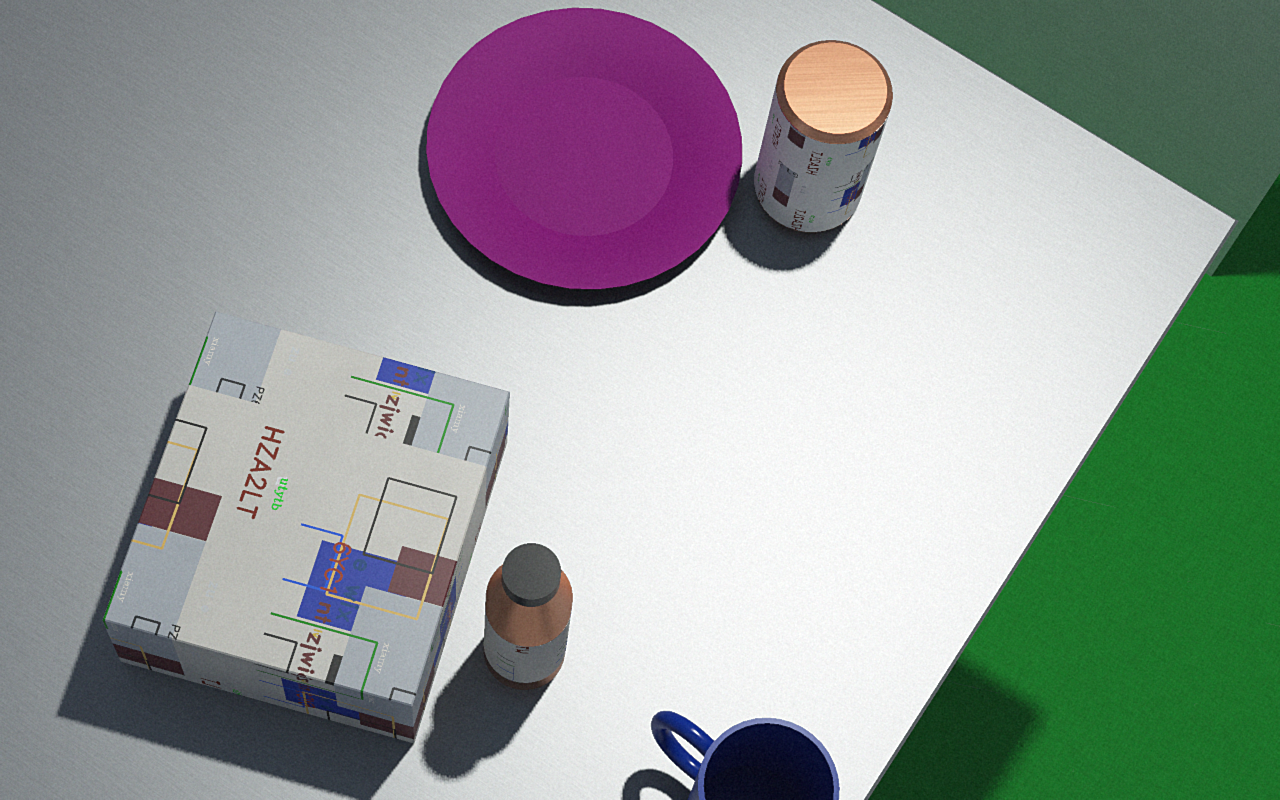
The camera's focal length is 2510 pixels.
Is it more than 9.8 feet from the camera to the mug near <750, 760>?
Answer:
Nope.
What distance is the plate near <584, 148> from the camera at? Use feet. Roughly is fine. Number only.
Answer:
5
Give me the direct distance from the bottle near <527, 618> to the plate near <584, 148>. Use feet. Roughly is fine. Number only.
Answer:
1
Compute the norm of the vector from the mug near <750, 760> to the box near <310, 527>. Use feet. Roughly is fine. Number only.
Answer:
1
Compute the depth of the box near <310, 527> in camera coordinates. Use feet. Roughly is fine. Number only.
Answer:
4
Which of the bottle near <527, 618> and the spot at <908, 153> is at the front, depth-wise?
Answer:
bottle near <527, 618>
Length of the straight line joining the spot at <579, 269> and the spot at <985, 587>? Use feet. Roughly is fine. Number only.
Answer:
1
